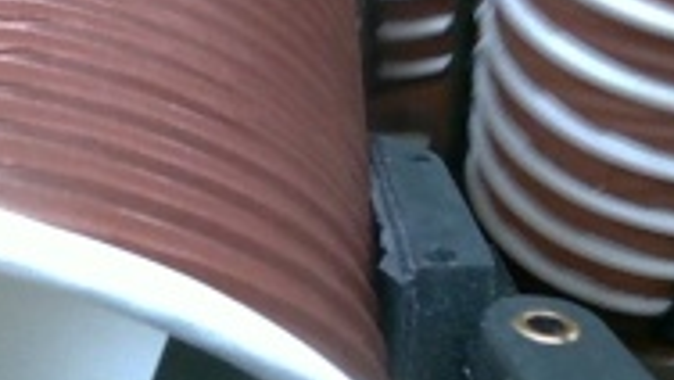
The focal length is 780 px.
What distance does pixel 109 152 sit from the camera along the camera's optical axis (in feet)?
0.197

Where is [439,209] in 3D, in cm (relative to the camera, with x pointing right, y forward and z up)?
(1.1, 8.8, -0.2)

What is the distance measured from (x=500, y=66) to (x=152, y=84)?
0.359 feet

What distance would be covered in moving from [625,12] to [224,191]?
0.287 ft

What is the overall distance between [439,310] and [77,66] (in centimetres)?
4.1

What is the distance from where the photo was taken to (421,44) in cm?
22.1

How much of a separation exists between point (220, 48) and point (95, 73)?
1.5 centimetres

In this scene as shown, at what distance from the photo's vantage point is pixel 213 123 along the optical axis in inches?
2.70

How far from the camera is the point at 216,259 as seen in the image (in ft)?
0.198

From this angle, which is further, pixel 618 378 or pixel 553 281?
pixel 553 281

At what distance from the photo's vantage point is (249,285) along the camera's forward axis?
0.203 ft

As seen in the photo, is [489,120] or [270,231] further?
[489,120]

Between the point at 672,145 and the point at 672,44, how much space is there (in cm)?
2.1

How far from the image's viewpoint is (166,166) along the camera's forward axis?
2.46 inches

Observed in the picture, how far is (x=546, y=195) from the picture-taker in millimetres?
166

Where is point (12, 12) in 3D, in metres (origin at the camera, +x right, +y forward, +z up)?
(-0.028, 0.065, 0.015)

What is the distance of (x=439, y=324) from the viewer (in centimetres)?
7.8

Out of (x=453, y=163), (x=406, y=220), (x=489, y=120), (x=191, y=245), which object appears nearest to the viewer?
(x=191, y=245)

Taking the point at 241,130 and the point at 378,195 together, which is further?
the point at 378,195

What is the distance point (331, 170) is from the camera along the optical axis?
0.268 ft

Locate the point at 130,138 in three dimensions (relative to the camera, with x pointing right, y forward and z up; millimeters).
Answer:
(-17, 62, 4)

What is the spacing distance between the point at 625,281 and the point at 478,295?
0.338 feet

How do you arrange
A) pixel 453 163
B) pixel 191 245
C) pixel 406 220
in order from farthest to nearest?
1. pixel 453 163
2. pixel 406 220
3. pixel 191 245
